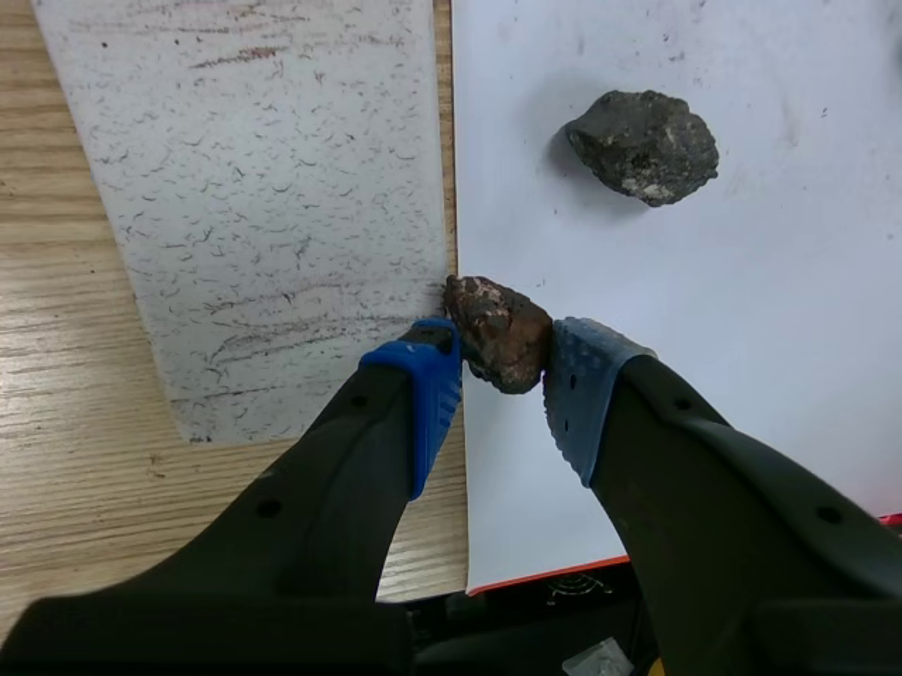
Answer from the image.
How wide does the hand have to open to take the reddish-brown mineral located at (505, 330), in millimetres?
26 mm.
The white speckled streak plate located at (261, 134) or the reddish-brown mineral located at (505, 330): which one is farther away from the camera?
The reddish-brown mineral.
